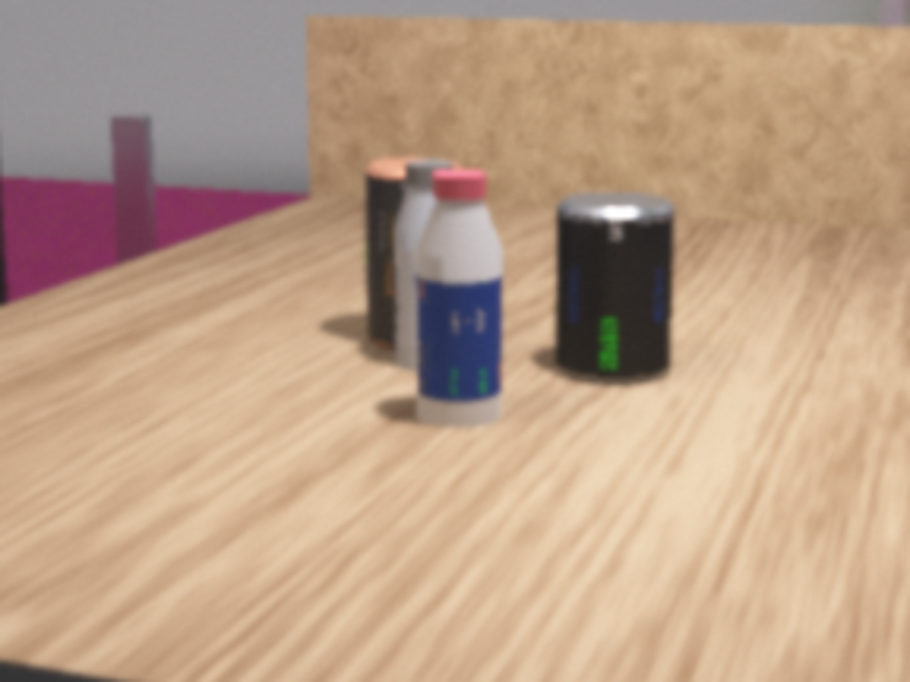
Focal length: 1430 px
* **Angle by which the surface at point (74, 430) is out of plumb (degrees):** 90
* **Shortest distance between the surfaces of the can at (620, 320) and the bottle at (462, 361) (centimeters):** 7
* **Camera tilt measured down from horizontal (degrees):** 15
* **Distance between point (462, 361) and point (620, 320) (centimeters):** 12
